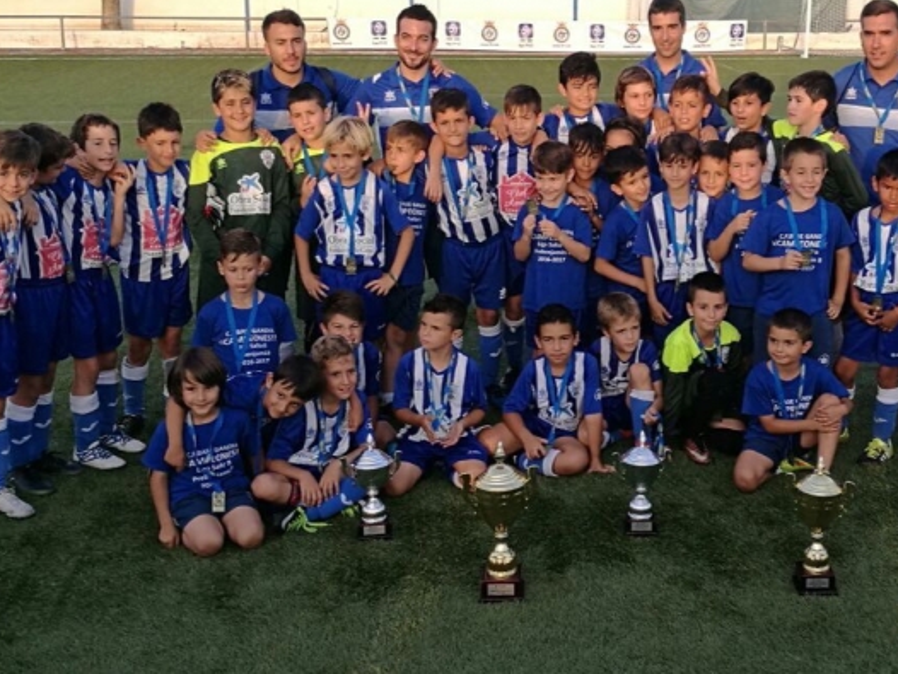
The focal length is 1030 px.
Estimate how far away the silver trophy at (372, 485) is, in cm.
379.7
